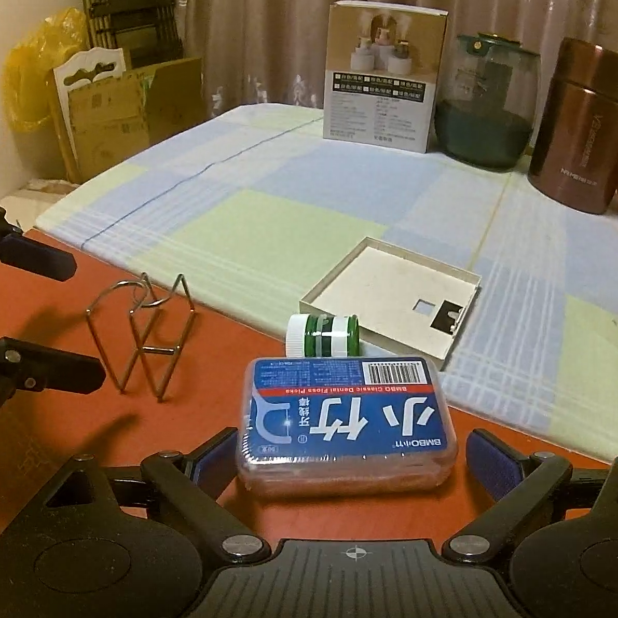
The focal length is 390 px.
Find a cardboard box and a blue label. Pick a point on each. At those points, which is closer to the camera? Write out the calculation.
Cardboard box: at (118, 115), depth ≈ 79.9 cm
Blue label: at (309, 406), depth ≈ 14.0 cm
Depths: 14.0 < 79.9
Closer: blue label
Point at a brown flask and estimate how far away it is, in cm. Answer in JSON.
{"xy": [596, 87], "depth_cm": 27.7}
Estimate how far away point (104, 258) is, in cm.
25.3
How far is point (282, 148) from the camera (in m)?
0.409
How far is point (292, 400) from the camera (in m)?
0.137
